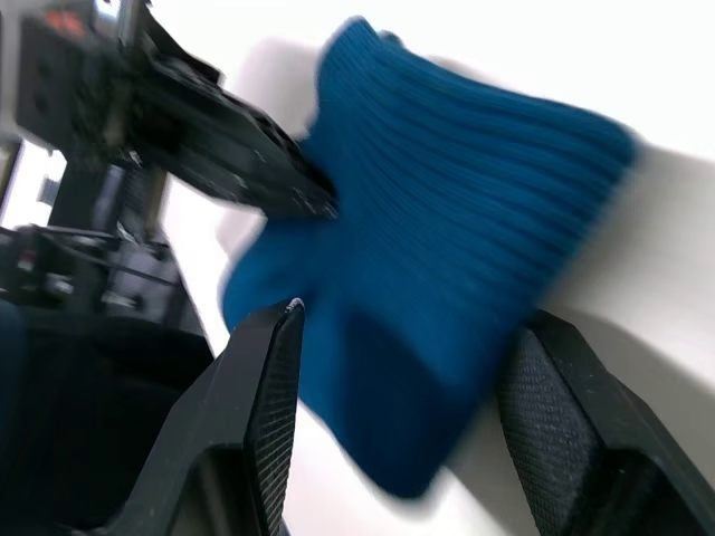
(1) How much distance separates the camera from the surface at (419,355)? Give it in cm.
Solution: 8.6cm from the camera.
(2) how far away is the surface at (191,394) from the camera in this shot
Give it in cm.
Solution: Approximately 6.5cm.
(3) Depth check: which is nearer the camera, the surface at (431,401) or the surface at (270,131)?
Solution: The surface at (431,401) is in front.
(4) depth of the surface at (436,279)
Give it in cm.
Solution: The surface at (436,279) sits about 8.6cm away.
